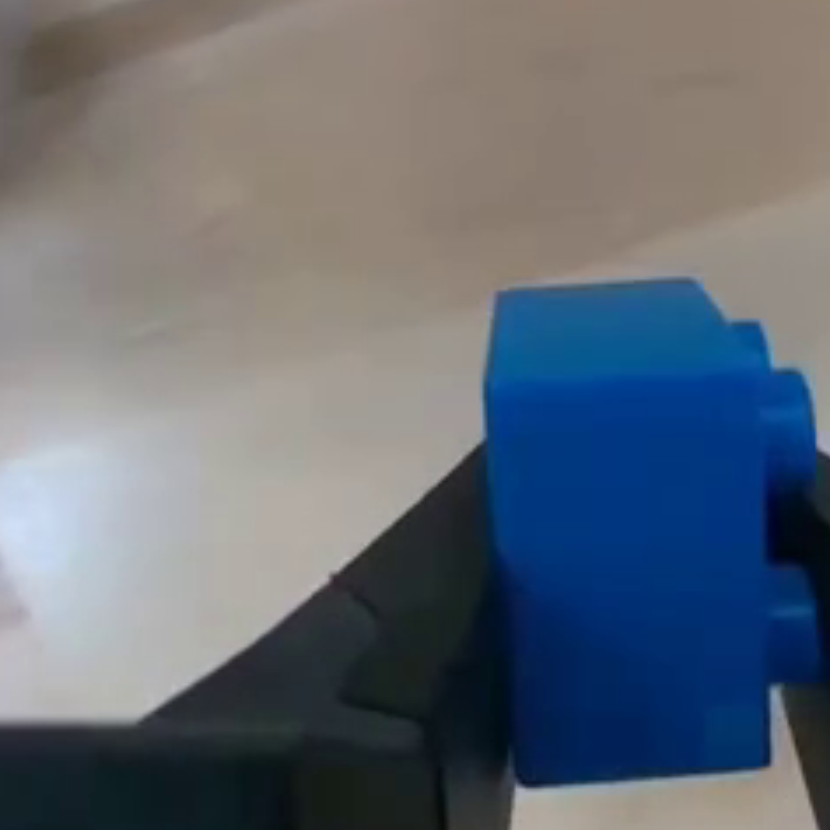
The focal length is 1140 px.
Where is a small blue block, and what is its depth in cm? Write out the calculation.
Pixel: (621, 520)
Endpoints: (490, 540), (766, 522)
Span in pixels = sqrt((766 - 490)^2 + (540 - 522)^2) = 277 px
True span: about 2.0 cm
Distance from the camera = focal length * true span / span in pixels = 1140 * 2.0 / 277 = 8.2 cm
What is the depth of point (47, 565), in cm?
15.9
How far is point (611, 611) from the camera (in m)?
0.083
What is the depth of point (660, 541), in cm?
8.2
